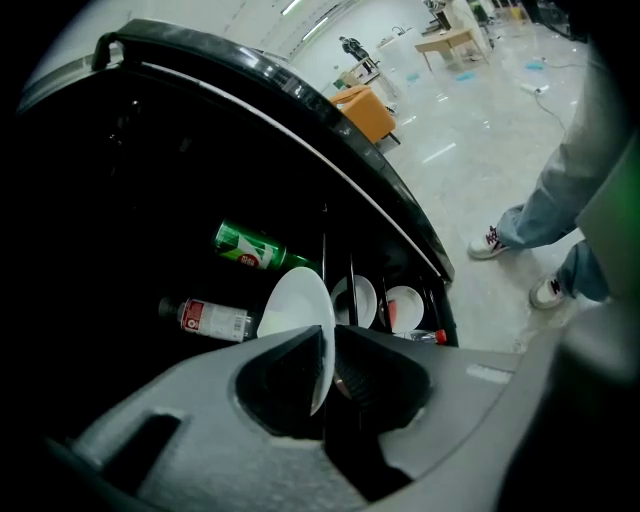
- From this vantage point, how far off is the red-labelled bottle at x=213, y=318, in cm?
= 21.8
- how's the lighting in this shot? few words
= bright room, very dark container interior
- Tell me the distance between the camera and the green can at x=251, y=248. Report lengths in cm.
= 21.6
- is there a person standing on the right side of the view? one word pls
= Yes
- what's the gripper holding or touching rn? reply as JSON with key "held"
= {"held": "white plate"}
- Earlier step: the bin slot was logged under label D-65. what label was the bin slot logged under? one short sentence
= The bin slot was logged under label D-65.
